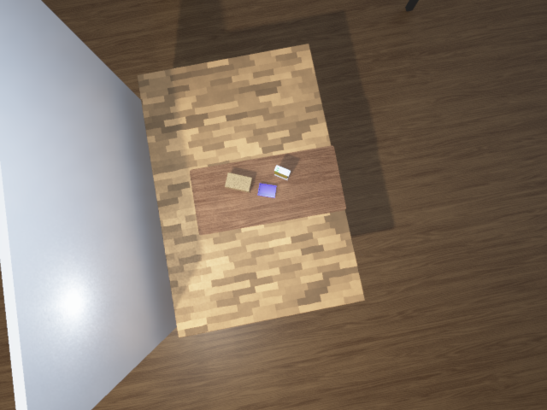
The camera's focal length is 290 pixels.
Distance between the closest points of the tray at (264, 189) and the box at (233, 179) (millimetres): 30
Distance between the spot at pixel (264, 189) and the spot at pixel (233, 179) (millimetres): 126
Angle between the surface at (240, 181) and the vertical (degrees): 90
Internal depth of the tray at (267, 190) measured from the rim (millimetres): 13
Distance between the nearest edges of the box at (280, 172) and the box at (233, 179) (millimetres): 85
